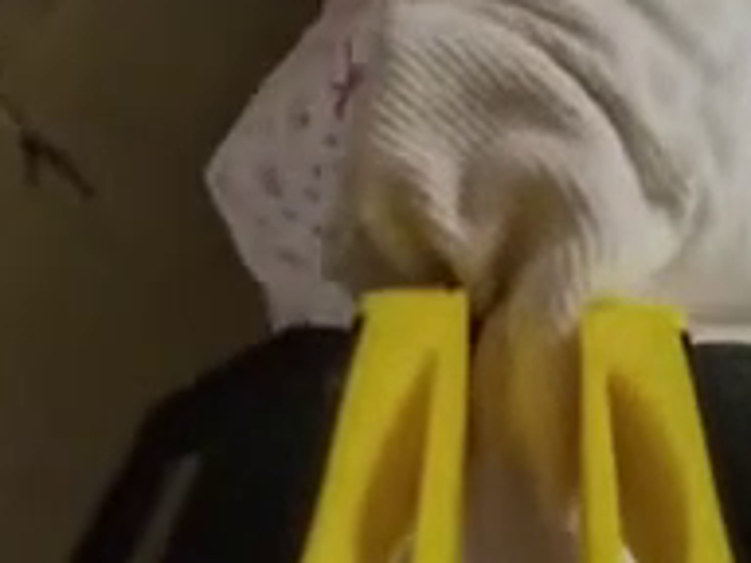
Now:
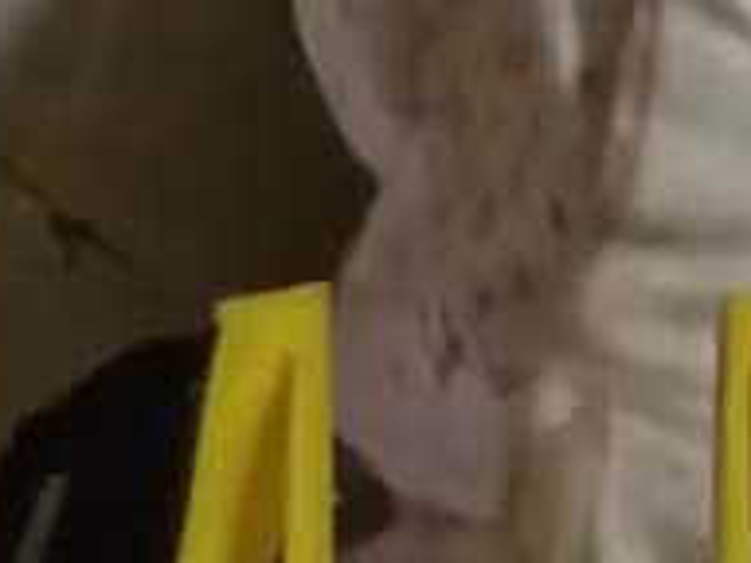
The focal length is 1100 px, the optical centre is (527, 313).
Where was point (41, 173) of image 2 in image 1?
[18, 93]
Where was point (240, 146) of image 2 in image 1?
[211, 97]
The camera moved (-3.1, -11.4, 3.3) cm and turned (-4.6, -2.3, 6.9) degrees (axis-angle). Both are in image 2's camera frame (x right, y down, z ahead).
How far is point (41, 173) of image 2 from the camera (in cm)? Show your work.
Same point in image 1: (18, 93)
Lens distortion: too large to triangulate
Depth by eye ~ 104.5 cm
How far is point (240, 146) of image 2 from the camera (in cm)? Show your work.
Same point in image 1: (211, 97)
Lens distortion: too large to triangulate
Depth by eye ~ 112.9 cm
